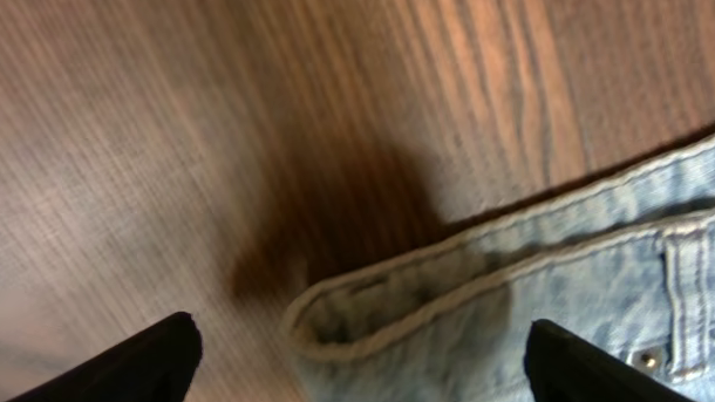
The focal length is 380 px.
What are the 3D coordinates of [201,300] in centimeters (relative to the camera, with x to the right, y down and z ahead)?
(-4.6, 3.0, 11.3)

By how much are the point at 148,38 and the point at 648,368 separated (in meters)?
0.193

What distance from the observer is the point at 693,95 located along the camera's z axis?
11.2 centimetres

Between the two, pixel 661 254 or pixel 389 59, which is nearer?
pixel 389 59

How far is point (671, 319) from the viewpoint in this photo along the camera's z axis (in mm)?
131

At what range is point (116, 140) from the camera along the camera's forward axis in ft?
0.330

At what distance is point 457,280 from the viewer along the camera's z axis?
0.118 m

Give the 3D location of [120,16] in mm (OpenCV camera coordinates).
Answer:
(-58, -45, 94)

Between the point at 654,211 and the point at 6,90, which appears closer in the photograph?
the point at 6,90

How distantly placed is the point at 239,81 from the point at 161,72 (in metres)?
0.020

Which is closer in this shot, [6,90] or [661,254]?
[6,90]

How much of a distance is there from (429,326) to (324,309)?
34 millimetres

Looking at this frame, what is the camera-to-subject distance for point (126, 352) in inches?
2.82

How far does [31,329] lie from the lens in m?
0.111

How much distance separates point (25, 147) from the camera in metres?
0.099

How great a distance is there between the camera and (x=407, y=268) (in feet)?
0.380

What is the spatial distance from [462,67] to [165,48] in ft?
0.255

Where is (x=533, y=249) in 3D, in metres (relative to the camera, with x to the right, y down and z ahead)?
(0.056, 0.015, 0.119)

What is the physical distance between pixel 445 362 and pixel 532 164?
6.9cm

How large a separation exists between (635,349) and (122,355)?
15.8 centimetres

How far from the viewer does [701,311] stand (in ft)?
0.432
